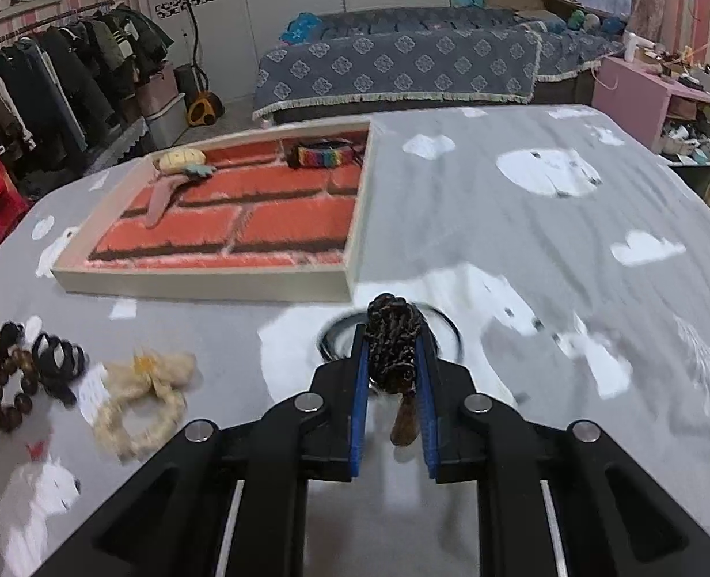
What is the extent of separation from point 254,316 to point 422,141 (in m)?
0.276

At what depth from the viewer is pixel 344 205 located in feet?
1.043

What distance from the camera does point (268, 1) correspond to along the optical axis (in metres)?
2.420

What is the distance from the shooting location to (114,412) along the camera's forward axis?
187 millimetres

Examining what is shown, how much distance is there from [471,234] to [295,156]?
21.7cm

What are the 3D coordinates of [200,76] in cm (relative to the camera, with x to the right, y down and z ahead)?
(-147.2, -187.5, 261.5)

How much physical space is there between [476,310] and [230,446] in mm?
181

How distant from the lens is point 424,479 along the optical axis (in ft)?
0.513

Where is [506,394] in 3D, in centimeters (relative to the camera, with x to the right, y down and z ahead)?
(8.1, 6.0, 17.7)

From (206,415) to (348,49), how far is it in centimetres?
147.8

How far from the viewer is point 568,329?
0.194 meters

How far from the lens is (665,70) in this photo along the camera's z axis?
92.9 cm

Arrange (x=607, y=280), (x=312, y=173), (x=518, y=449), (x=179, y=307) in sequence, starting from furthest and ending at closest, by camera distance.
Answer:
(x=312, y=173) → (x=179, y=307) → (x=607, y=280) → (x=518, y=449)

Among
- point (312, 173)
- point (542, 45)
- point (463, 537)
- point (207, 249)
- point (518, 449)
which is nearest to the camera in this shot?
point (518, 449)

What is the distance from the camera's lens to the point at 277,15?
2536mm

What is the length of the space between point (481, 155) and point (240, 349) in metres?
0.299

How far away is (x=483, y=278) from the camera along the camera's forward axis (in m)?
0.231

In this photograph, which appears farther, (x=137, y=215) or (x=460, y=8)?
(x=460, y=8)

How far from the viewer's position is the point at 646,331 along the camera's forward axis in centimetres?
17.5

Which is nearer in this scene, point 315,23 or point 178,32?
point 315,23

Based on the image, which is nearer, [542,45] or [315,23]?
[542,45]

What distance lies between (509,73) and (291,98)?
100.2cm

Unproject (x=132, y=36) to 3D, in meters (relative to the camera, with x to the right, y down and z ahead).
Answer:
(-1.557, -1.589, 1.569)
